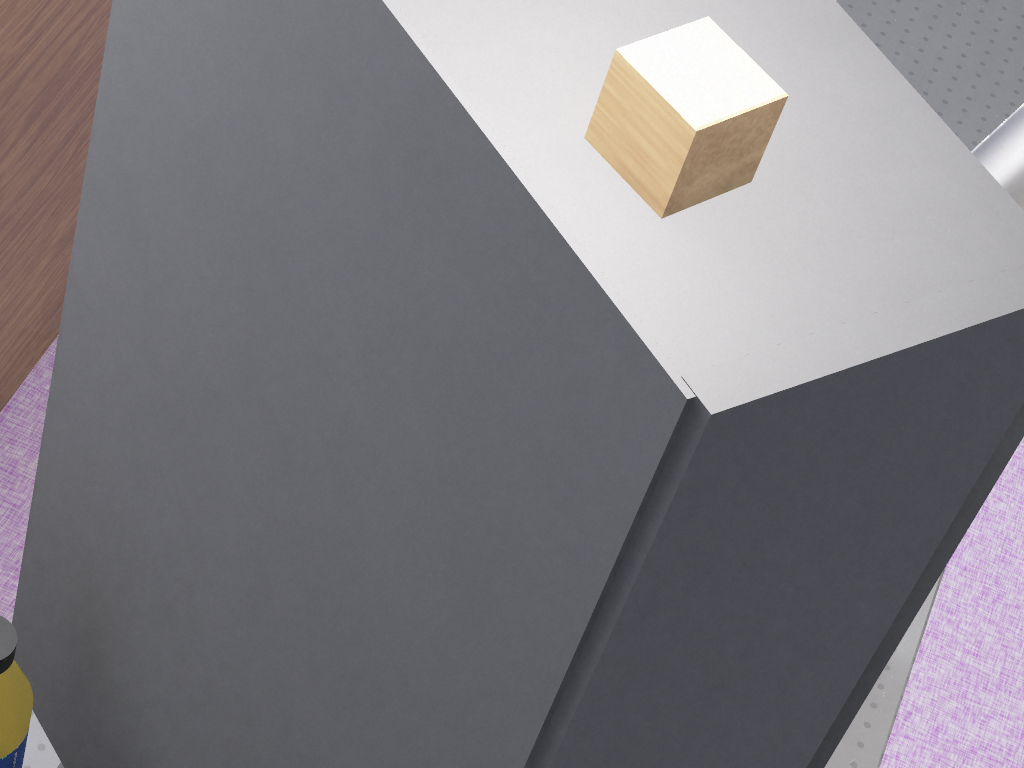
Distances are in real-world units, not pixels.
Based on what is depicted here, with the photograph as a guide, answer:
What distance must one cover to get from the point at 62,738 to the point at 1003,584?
58.47 inches

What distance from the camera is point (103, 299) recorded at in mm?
1192

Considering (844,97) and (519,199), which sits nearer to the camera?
(519,199)

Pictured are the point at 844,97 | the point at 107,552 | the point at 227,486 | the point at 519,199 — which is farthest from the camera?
the point at 107,552

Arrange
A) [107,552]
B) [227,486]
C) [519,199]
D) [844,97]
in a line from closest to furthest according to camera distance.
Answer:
[519,199]
[844,97]
[227,486]
[107,552]

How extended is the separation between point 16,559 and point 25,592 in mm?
1024

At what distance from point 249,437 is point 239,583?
0.277 feet

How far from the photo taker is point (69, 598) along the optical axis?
4.393 feet

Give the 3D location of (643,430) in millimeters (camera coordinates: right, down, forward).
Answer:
(43, 15, 836)

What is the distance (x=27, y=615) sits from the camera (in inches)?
55.22

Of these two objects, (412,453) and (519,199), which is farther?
(412,453)

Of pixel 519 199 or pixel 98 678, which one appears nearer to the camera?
pixel 519 199

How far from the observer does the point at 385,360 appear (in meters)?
0.973

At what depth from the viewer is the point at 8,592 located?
2.371 metres

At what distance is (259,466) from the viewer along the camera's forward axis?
1.095 meters

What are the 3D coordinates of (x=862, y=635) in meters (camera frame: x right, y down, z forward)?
(0.143, 0.102, 1.033)

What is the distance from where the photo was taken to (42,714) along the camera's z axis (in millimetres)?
1426

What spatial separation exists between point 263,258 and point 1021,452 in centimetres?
190.3

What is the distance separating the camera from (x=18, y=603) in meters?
1.410

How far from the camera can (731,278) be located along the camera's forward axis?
85.2cm

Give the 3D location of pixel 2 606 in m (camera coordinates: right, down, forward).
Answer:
(-0.473, 0.207, 2.359)

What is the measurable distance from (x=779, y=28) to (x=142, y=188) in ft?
1.044

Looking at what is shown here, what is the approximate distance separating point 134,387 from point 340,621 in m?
0.187
